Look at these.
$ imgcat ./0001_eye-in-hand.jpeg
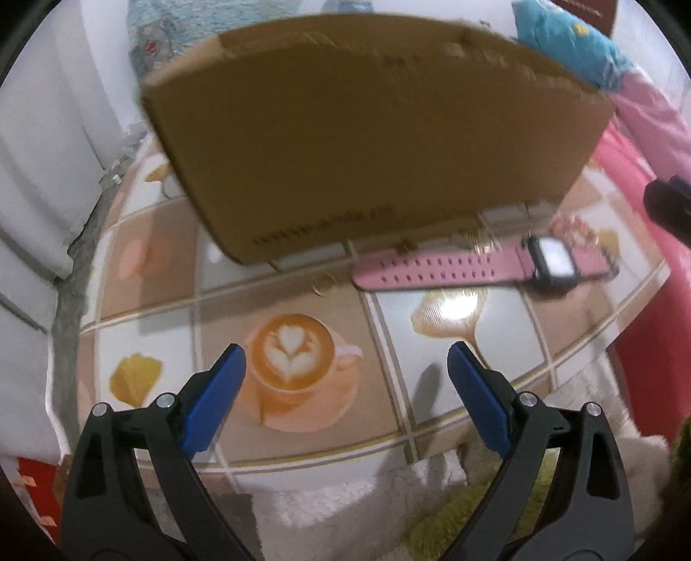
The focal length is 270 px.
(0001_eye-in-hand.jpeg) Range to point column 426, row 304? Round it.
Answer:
0.14 m
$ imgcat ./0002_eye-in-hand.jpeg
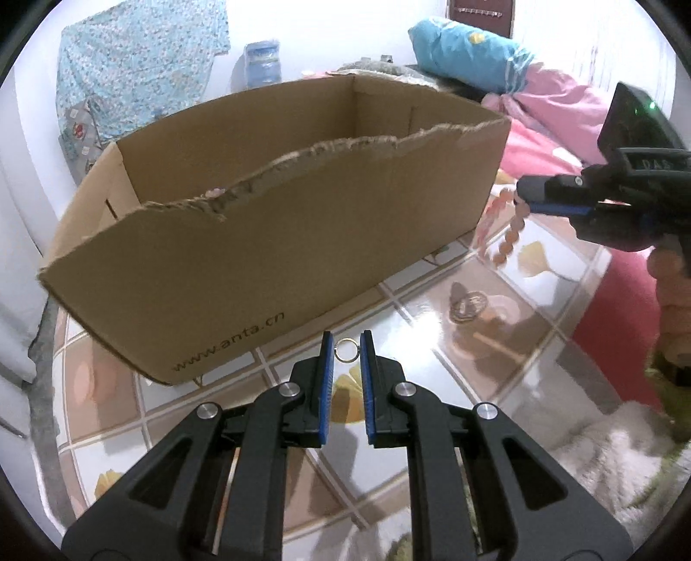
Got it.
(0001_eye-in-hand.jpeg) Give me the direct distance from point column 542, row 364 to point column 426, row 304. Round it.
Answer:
0.09 m
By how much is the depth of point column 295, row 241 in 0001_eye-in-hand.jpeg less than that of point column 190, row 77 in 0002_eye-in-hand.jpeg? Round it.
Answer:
1.05 m
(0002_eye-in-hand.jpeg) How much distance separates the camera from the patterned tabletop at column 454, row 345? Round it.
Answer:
0.16 m
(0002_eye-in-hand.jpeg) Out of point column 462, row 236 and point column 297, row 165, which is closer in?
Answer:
point column 297, row 165
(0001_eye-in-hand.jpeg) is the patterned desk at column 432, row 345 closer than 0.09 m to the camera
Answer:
no
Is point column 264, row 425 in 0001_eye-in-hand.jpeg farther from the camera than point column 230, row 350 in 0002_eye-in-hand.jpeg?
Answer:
no
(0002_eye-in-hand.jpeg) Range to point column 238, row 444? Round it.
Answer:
0.06 m
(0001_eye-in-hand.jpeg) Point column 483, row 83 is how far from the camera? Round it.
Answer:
0.08 m
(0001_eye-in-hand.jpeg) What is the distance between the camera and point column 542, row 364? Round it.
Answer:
0.12 m
